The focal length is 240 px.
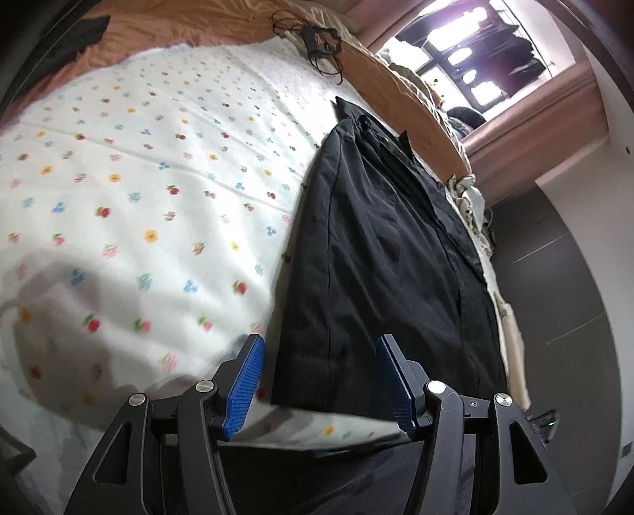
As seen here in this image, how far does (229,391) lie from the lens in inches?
2.81

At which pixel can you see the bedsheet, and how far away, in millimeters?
(138,197), 99 millimeters

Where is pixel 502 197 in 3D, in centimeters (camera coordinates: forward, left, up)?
(162.7, -162.5, 69.1)

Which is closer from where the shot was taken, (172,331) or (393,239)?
(172,331)

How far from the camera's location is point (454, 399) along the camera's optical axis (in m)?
0.064

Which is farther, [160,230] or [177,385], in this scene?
[160,230]

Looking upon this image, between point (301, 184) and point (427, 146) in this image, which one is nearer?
point (301, 184)

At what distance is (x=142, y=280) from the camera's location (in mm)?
87

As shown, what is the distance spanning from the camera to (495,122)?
111.0 centimetres

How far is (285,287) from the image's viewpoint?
0.142m

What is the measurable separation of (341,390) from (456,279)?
30.5 cm

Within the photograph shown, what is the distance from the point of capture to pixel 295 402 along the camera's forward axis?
10.5 centimetres

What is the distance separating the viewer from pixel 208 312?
10.4 centimetres

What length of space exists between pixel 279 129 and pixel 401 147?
1.541ft

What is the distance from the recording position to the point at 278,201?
0.172 metres

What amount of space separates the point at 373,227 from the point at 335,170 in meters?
0.068

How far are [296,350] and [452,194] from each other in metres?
1.003

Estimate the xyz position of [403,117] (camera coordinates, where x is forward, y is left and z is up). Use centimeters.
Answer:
(71.7, -30.8, 58.1)
